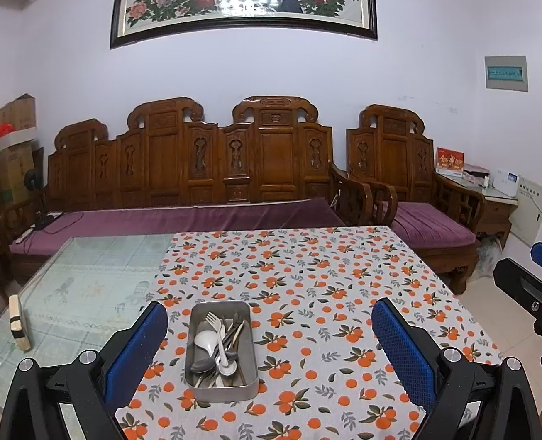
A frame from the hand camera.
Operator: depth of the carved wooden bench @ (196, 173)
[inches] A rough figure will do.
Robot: 59 in
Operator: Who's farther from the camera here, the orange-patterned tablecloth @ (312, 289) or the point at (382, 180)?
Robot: the point at (382, 180)
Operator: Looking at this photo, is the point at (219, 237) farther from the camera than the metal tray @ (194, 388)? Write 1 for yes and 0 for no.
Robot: 1
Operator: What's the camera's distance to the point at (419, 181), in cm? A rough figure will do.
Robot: 158 cm
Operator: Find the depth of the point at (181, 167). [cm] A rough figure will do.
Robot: 149 cm
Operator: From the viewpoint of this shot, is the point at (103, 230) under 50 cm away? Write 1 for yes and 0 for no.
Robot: 0
